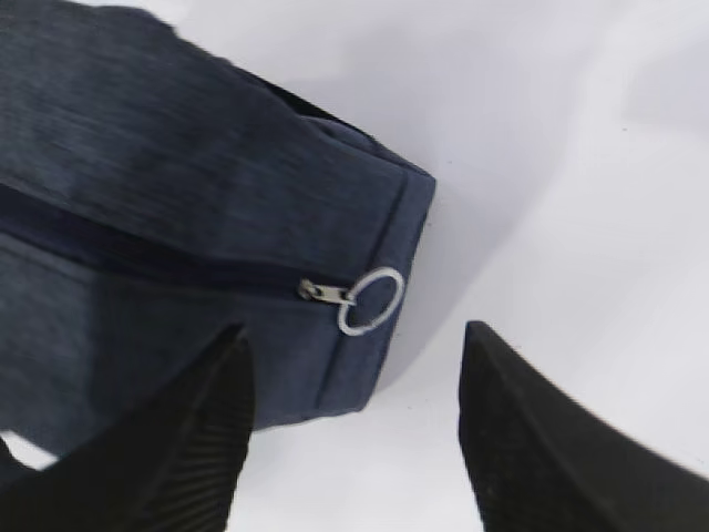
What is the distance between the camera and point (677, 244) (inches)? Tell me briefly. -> Depth: 10.1 in.
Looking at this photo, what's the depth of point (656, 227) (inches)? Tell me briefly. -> About 10.2 in from the camera.
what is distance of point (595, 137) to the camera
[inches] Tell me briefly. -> 10.7 in, roughly.
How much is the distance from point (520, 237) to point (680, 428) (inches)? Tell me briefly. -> 4.4 in or so.
